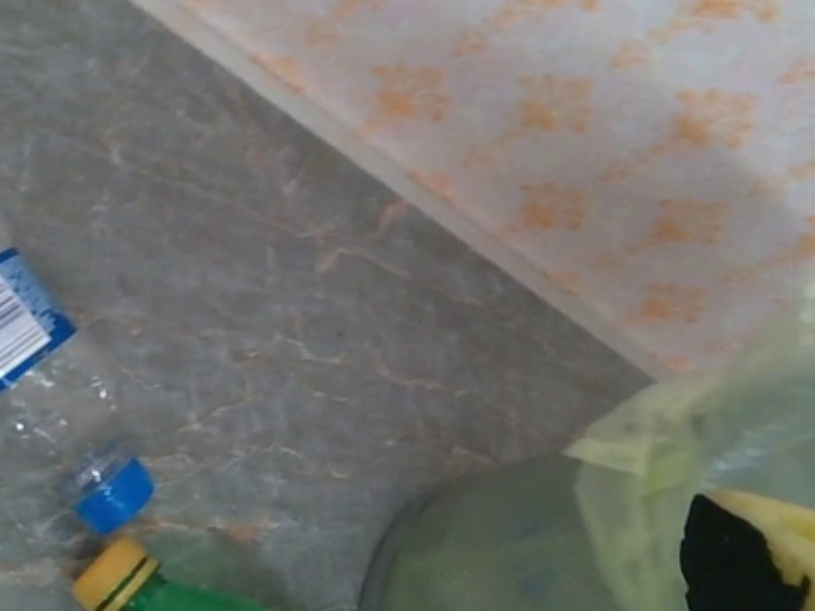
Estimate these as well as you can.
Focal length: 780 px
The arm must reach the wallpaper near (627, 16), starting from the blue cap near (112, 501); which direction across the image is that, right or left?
right

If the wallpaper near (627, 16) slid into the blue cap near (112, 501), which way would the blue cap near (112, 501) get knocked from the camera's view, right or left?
left

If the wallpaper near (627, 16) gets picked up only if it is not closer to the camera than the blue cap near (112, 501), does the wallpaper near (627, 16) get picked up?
yes

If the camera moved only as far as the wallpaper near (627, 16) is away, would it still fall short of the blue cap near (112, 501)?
no

